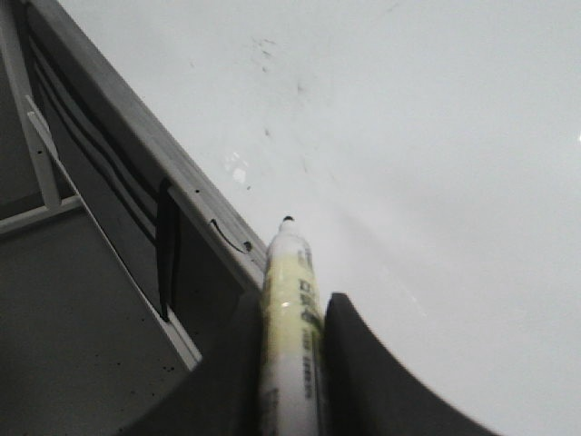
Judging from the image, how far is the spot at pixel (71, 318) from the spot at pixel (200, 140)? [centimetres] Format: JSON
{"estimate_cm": 97.1}

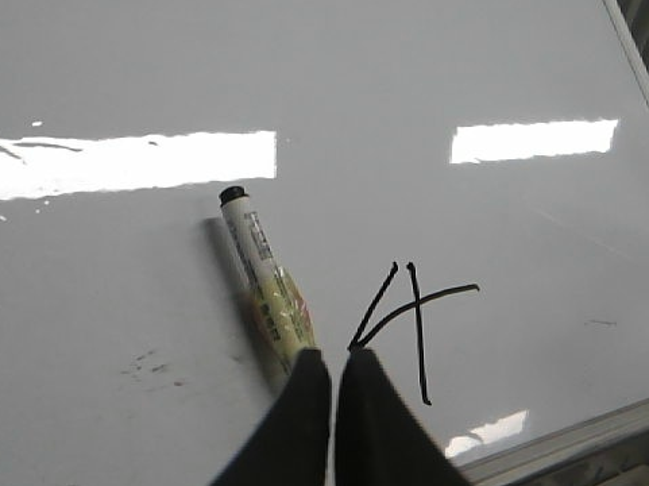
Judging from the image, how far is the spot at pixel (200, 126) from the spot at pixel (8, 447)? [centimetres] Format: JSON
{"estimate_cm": 17.8}

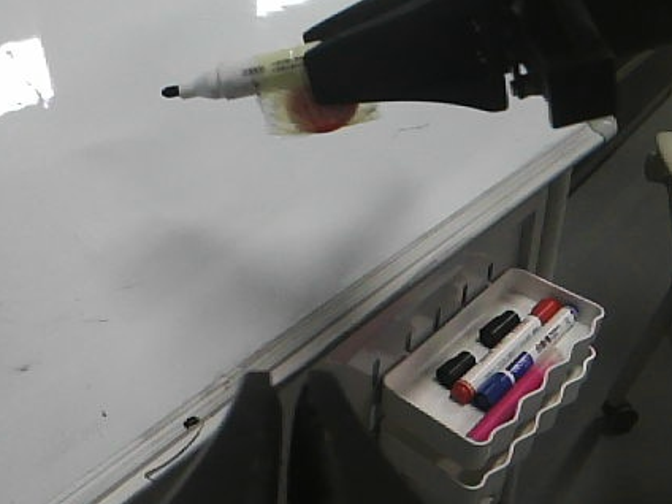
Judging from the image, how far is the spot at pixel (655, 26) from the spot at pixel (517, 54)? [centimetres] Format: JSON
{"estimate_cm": 4.6}

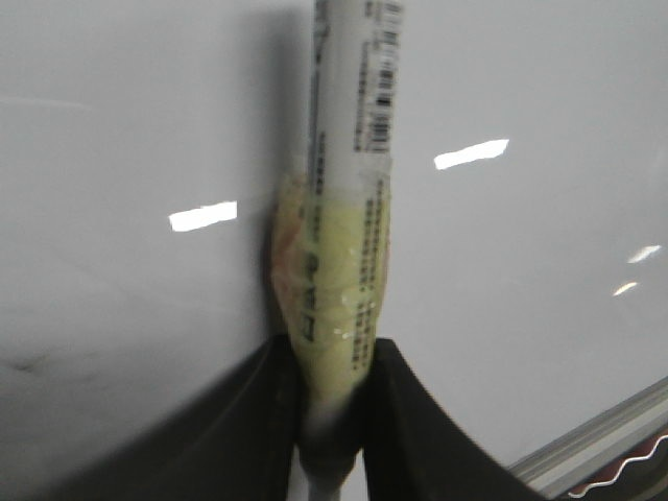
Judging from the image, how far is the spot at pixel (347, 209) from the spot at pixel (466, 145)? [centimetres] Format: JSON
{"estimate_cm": 6.0}

